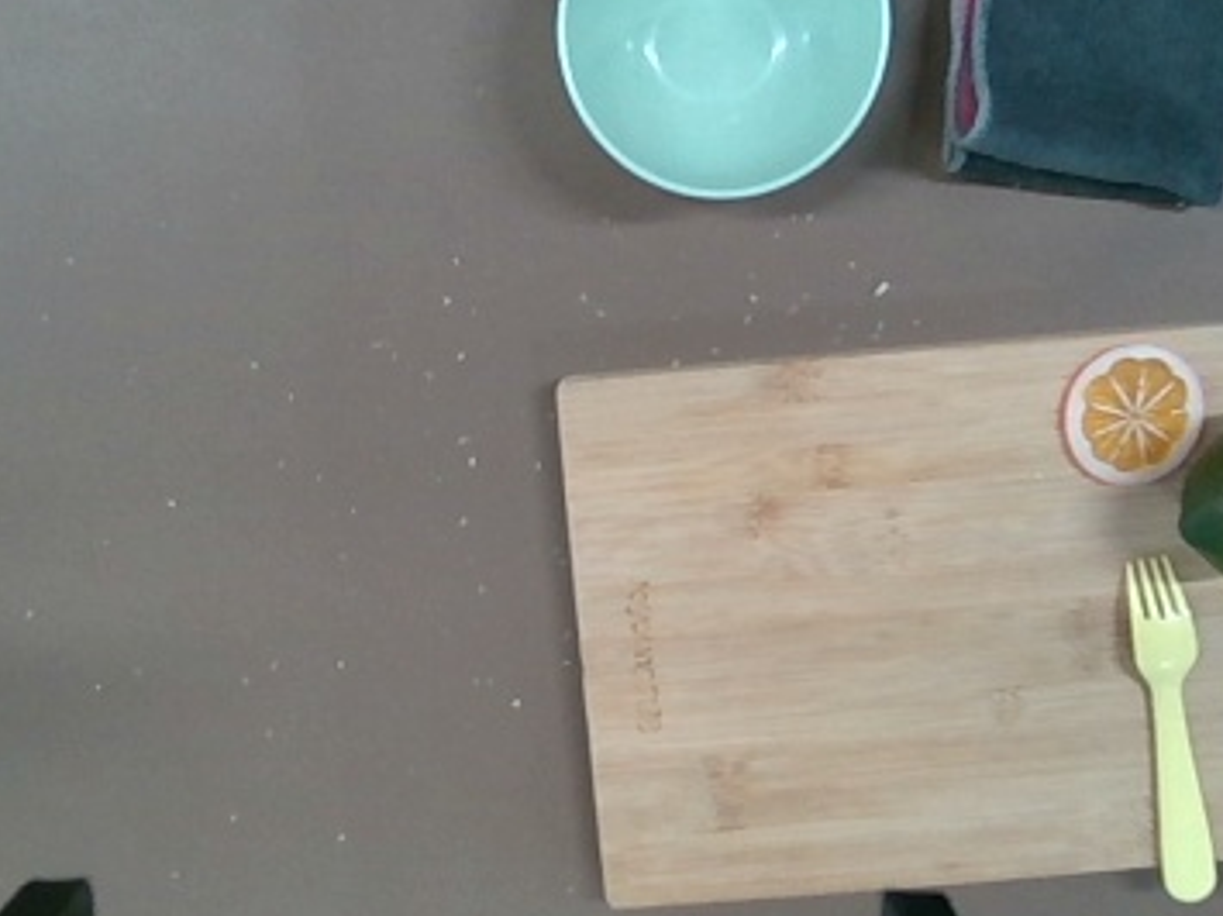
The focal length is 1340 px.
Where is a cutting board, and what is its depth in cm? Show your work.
Location: (849, 559)
Opposite edges: (958, 345), (1002, 876)
Apparent size = √((1002 − 958)² + (876 − 345)²) = 533 px
True size ≈ 23.7 cm
Depth = focal length × true size / apparent size = 1340 × 23.7 / 533 = 59.6 cm
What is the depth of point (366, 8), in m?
0.533
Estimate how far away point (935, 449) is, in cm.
54.8
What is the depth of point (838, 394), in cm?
54.4
